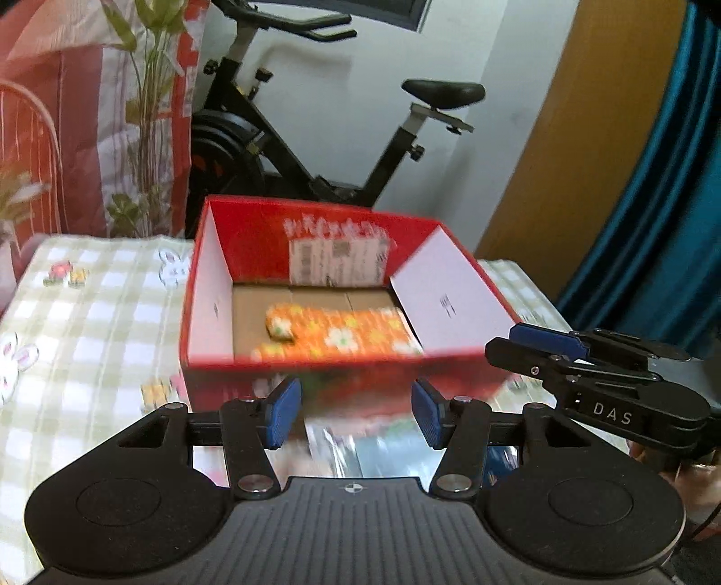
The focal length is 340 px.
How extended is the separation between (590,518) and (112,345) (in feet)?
1.35

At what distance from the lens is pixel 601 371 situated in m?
0.14

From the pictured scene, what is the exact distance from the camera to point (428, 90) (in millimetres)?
797

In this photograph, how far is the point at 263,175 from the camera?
3.325 feet

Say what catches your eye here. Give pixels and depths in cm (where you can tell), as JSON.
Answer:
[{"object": "exercise bike", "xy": [279, 147], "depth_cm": 95.8}, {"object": "open red cardboard box", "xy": [455, 279], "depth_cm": 39.8}, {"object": "green-and-white checked cloth", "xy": [89, 324], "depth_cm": 31.3}, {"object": "blue curtain", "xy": [667, 225]}, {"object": "wooden door", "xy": [586, 158], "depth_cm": 60.6}]

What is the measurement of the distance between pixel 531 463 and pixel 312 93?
51.45 inches

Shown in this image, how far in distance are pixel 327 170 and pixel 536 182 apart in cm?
82.7

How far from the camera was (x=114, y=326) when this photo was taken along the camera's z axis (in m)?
0.33

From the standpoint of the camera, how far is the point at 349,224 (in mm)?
410

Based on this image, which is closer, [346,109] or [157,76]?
[157,76]

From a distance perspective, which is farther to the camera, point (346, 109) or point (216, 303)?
point (346, 109)

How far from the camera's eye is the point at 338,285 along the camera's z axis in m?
0.47

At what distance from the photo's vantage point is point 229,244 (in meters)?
0.38

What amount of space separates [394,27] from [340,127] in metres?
0.45

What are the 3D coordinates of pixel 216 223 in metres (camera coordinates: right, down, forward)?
(-0.159, -0.094, 0.359)

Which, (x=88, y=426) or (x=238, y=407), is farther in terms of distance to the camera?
(x=88, y=426)

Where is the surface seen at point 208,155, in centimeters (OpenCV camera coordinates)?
(-47.0, -48.2, 93.8)

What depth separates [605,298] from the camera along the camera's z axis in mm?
778
